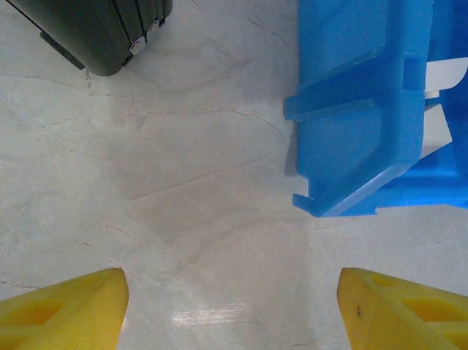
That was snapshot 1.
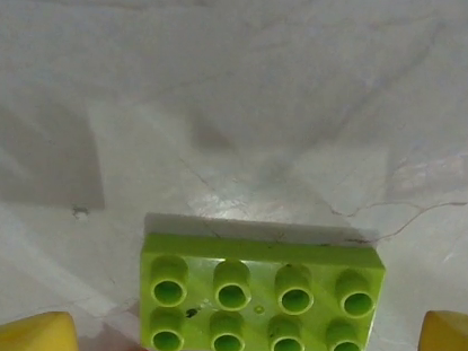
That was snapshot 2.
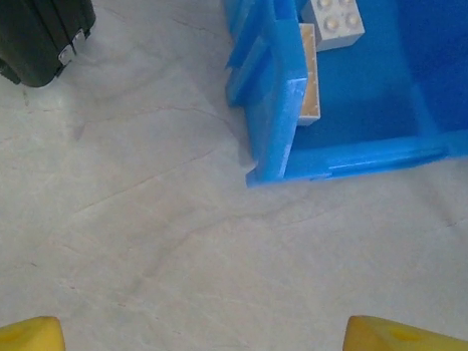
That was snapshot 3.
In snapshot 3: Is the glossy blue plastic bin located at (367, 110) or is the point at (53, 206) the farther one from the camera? glossy blue plastic bin located at (367, 110)
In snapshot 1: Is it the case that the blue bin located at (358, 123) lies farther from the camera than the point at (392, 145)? Yes.
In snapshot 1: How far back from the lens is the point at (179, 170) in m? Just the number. 0.198
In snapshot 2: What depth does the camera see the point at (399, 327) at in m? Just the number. 0.134
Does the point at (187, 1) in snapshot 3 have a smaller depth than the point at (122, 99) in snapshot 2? No.
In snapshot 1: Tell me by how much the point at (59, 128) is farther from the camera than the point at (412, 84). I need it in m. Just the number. 0.079
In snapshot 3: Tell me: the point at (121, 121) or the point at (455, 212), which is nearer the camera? point at (121, 121)
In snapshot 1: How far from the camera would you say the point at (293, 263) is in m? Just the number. 0.223
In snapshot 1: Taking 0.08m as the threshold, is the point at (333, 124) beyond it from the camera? Yes.
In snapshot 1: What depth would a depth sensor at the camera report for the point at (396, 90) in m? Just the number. 0.102
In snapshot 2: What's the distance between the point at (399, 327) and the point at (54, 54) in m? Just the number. 0.122
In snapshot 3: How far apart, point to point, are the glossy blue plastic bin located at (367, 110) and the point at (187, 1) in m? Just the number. 0.149
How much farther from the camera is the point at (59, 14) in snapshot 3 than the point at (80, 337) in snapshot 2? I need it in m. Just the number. 0.064
